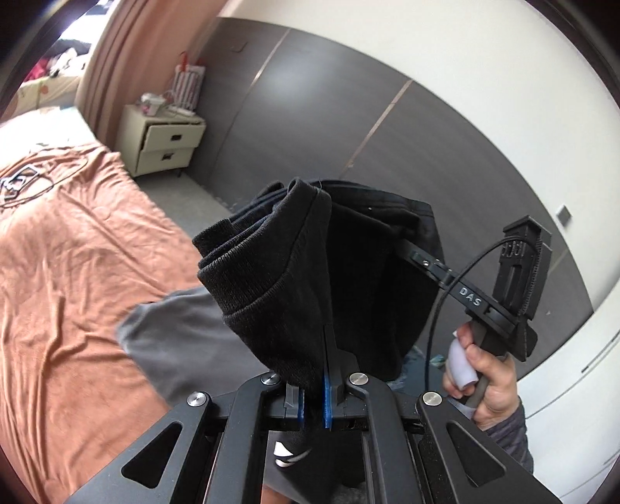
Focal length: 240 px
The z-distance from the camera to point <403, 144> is 82.7 centimetres.
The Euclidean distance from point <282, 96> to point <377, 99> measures 45.1 centimetres.
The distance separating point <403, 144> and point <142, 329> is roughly 101.9 centimetres.
